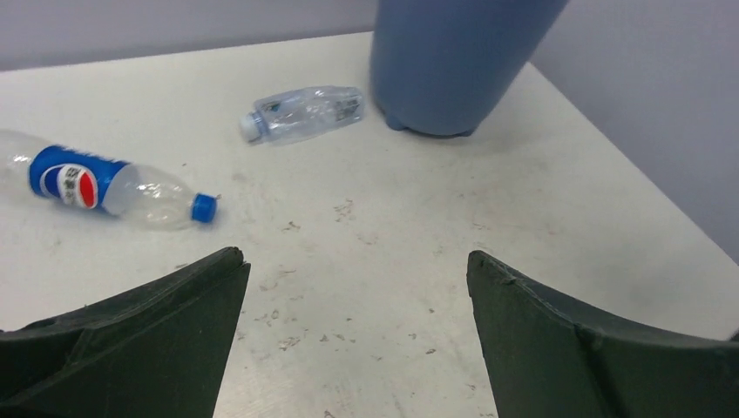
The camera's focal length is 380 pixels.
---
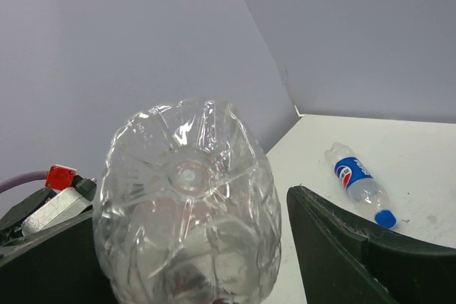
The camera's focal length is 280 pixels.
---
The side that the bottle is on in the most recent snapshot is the right.
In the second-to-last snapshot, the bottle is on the left.
